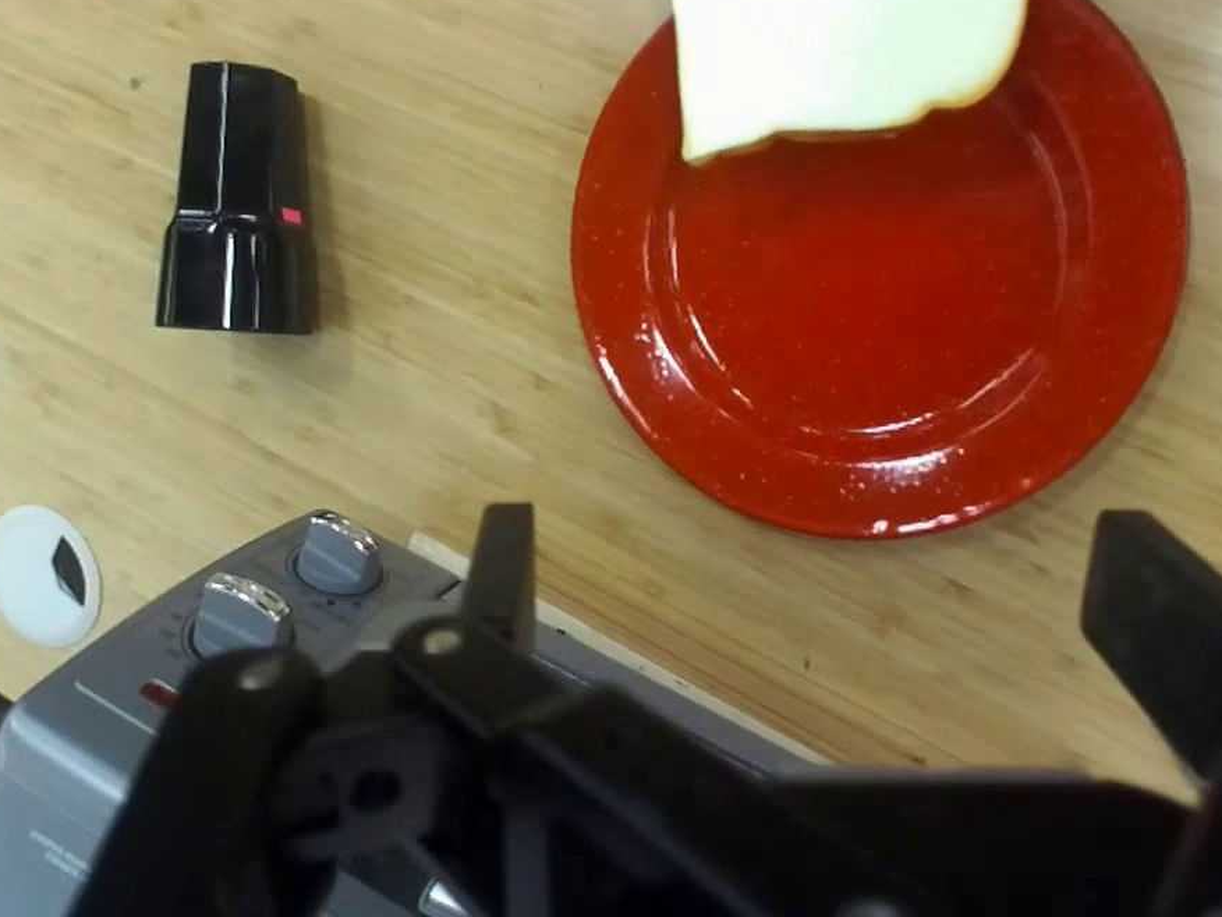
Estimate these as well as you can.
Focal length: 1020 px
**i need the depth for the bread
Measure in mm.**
About 388 millimeters.

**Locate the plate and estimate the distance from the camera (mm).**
(881,305), 457 millimeters

